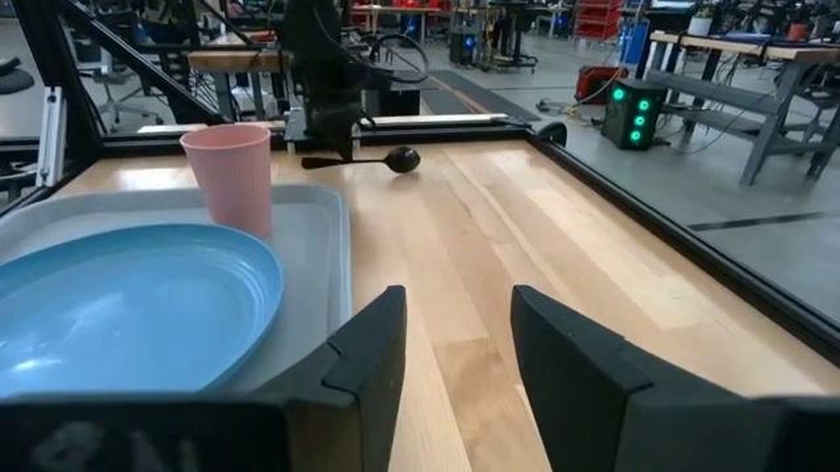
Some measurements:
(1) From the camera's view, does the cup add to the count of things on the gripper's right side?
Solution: no
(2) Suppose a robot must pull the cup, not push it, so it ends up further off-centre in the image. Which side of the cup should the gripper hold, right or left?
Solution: left
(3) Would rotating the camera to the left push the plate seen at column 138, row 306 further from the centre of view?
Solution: no
